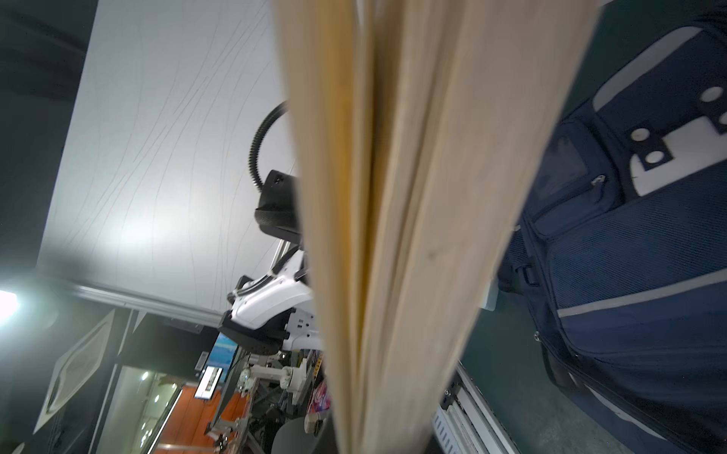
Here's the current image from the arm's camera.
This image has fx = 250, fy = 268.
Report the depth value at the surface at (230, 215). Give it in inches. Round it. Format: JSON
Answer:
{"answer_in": 28}
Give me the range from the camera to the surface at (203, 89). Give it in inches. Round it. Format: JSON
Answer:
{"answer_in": 24}
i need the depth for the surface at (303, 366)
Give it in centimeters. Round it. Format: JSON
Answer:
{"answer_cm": 56}
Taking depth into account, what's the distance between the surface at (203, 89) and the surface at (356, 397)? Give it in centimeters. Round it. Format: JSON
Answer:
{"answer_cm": 77}
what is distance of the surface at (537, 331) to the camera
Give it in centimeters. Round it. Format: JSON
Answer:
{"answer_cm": 39}
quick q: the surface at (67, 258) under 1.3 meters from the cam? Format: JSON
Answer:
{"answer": true}
